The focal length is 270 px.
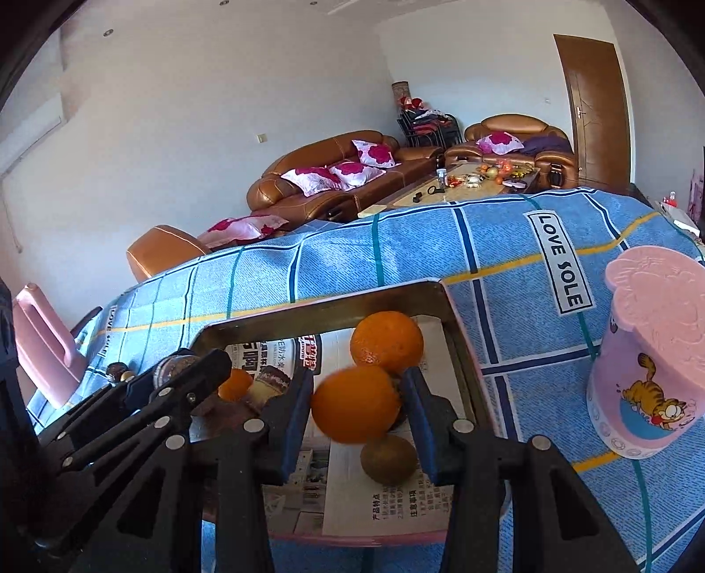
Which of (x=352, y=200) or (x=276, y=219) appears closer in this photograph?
(x=276, y=219)

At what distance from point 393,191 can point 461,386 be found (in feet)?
7.777

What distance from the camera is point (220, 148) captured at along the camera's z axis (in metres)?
2.033

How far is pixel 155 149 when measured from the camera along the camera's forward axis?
5.246 ft

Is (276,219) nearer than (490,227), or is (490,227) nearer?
(490,227)

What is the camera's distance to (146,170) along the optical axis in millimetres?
1601

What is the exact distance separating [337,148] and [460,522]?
301.0 centimetres

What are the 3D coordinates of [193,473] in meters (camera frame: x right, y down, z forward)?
(-0.048, 0.055, 0.056)

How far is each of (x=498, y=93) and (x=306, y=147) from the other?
2.673 metres

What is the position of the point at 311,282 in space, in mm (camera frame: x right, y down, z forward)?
(-36, -3, 238)

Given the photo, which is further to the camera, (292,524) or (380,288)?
(380,288)

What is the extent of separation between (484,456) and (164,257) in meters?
1.246

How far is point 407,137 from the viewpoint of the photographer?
3.407m

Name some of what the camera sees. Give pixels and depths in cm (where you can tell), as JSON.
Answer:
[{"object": "pink kettle", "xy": [41, 347]}, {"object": "box", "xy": [463, 339], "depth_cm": 12.7}, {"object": "orange", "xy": [354, 410], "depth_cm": 9.7}, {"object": "kiwi", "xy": [388, 459], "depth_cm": 10.9}, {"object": "pink lidded cup", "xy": [649, 365]}]

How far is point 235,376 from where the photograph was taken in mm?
171

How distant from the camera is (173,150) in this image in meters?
1.724

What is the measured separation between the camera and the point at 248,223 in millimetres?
1376

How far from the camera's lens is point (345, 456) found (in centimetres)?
13.3
